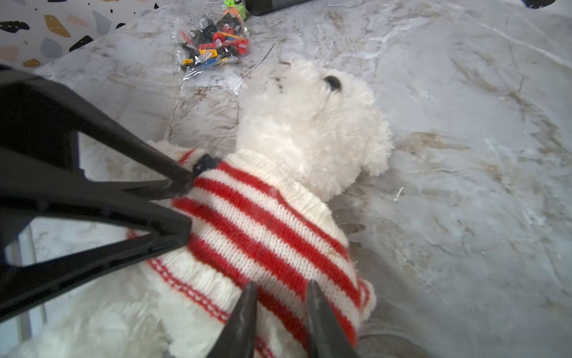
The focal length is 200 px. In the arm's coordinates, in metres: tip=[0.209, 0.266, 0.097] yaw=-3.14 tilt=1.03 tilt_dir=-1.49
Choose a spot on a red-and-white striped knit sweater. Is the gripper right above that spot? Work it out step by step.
Red-and-white striped knit sweater: at (267, 236)
Spot straight below the gripper: (279, 291)
Error right in the image ≈ -0.006 m
Error up in the image ≈ 0.024 m
Image right, in the arm's axes = (cos(yaw), sin(yaw)) = (cos(-3.14), sin(-3.14)) = (-1.000, -0.002)
Image up, in the arm's axes = (-sin(yaw), cos(yaw)) = (0.002, -1.000)
Move = error right × image right + error up × image up = -0.006 × (-1.000, -0.002) + 0.024 × (0.002, -1.000) = (0.006, -0.024) m
New position = tip + move = (0.209, 0.266) + (0.006, -0.024) = (0.215, 0.242) m
Distance to move = √(0.006² + (-0.024)²) = 0.025 m
Lined up (within 0.02 m)? 0.025 ≥ 0.02, so no
